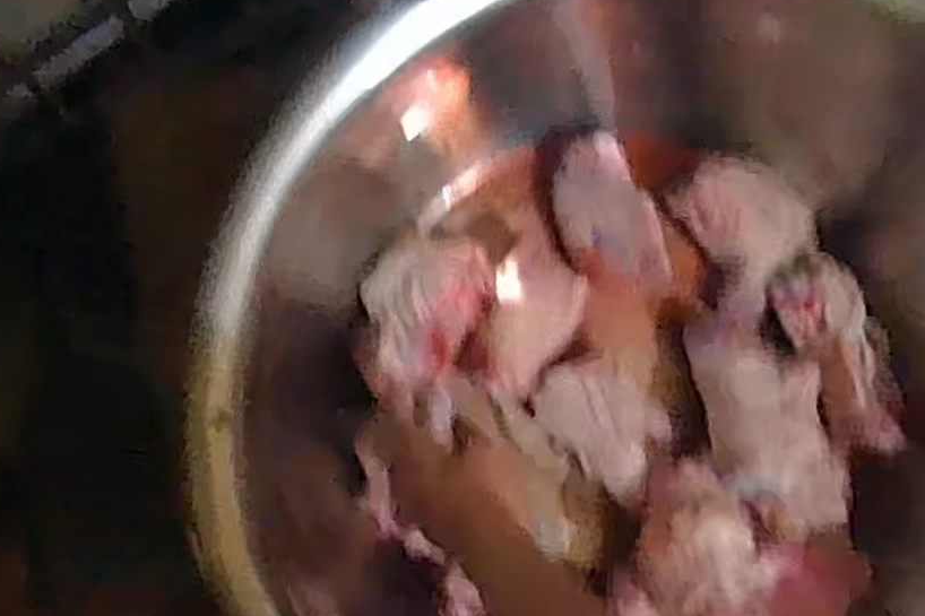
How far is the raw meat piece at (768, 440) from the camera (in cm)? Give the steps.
Opposite edges: (718, 314), (790, 540)
True span ≈ 17.4 cm
Span in pixels = √((790 - 718)² + (540 - 314)²) = 237 px
Focal length ≈ 840 px
Distance from the camera = focal length × true span / span in pixels = 840 × 17.4 / 237 = 61.7 cm
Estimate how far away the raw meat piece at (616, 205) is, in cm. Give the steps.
Opposite edges: (599, 129), (643, 291)
True span ≈ 13.0 cm
Span in pixels = √((643 - 599)² + (291 - 129)²) = 168 px
Distance from the camera = focal length × true span / span in pixels = 840 × 13.0 / 168 = 65.0 cm
